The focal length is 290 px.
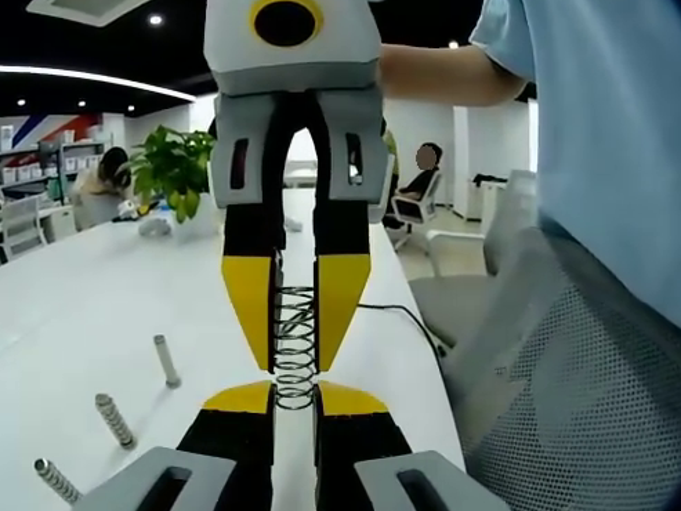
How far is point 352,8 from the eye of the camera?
0.086 m

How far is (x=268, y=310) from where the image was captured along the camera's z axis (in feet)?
0.350

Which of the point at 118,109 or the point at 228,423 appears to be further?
the point at 118,109

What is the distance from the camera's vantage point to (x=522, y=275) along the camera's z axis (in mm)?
227

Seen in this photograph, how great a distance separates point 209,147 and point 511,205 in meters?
1.130

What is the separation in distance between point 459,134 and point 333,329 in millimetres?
5038

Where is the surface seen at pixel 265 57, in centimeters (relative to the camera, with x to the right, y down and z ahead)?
(-2.8, -8.3, 9.8)

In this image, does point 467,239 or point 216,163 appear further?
point 467,239

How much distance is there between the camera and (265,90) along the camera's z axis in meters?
0.121

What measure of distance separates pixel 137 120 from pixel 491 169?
7.488 m

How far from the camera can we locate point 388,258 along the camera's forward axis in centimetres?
60.6

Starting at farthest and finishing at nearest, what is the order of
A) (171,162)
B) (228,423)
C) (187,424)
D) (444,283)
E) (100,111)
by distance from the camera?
(100,111) > (444,283) > (171,162) > (187,424) > (228,423)

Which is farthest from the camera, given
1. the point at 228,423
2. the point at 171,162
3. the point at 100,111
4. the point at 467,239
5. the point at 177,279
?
the point at 100,111

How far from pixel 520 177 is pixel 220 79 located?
1.278 meters

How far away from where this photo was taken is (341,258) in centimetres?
10.9

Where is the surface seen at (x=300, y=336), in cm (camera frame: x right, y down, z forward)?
(-1.5, 3.2, 11.1)

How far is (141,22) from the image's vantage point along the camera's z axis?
213.8 centimetres

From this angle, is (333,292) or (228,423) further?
(333,292)

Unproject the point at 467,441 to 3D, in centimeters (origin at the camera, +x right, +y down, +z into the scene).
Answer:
(12.0, 16.4, 20.5)

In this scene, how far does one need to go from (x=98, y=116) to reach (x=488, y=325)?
711.9cm

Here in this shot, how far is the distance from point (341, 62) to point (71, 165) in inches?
243.16

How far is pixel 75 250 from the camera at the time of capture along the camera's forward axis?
626 millimetres

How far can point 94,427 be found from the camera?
0.154 metres
